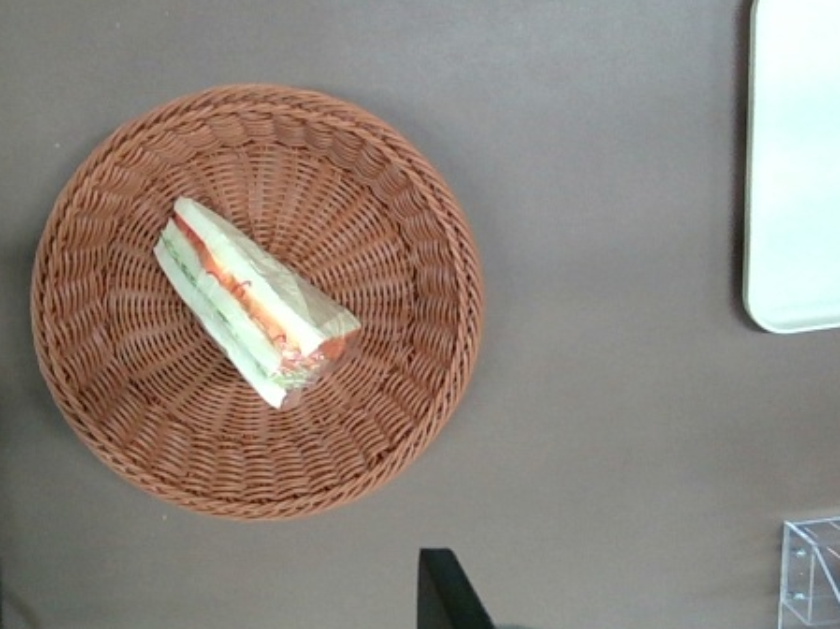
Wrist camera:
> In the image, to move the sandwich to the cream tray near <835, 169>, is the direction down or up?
Up.
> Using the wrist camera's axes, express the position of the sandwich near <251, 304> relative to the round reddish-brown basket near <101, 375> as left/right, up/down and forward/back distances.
Right by 0.111 metres, then up by 0.053 metres, then back by 0.082 metres.
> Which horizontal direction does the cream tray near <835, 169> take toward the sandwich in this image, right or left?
Left.
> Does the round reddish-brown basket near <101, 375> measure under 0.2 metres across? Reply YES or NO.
NO.
